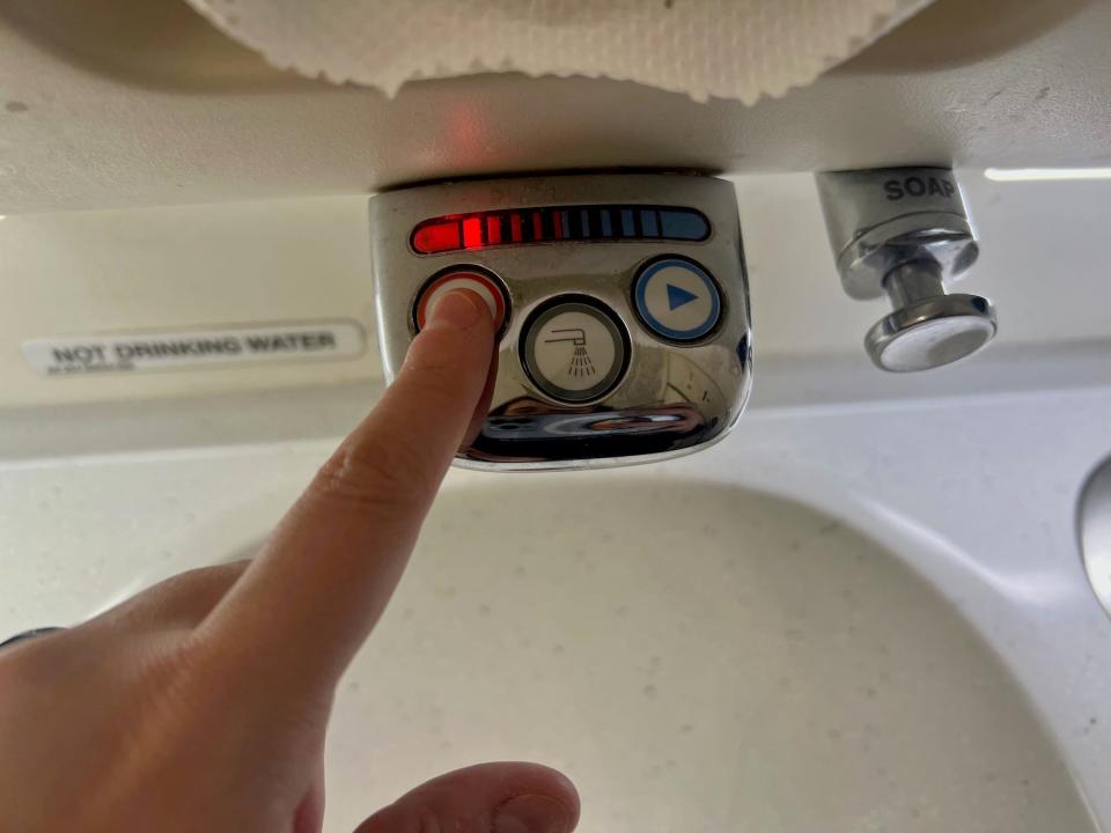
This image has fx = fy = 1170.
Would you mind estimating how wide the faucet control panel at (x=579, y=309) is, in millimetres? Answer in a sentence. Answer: From the image, the width of the faucet control panel at (x=579, y=309) is estimated at 81 mm.
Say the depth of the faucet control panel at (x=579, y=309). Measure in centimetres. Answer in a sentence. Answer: From the lens, the faucet control panel at (x=579, y=309) is about 23.6 cm away.
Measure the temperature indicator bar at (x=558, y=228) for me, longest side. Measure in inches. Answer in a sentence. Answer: Taking its longest dimension, the temperature indicator bar at (x=558, y=228) measures about 2.4 in.
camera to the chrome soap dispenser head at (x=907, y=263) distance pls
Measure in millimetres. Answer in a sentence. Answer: In this image, the depth of the chrome soap dispenser head at (x=907, y=263) is roughly 257 mm.
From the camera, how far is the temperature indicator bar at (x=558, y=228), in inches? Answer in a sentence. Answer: The temperature indicator bar at (x=558, y=228) appears at a camera distance of 9.3 in.
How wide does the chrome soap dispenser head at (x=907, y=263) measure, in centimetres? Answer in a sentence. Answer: From the image, the width of the chrome soap dispenser head at (x=907, y=263) is estimated at 3.0 cm.
